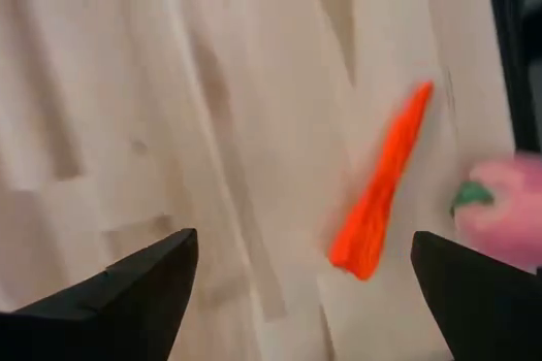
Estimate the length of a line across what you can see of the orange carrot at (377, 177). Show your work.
Physical size: about 13.1 cm
Opposite edges: (348, 271), (399, 109)
Apparent size = sqrt((399 - 348)^2 + (271 - 109)^2) = 170 px
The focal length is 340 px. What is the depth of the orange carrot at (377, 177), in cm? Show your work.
Distance = focal length * physical size / apparent size = 340 * 13.1 / 170 = 26.2 cm
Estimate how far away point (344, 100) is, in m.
0.25
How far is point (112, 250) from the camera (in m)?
0.23
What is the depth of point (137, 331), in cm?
7.0
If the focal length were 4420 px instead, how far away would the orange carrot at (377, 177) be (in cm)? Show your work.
Distance = focal length * physical size / apparent size = 4420 * 13.1 / 170 = 340.6 cm
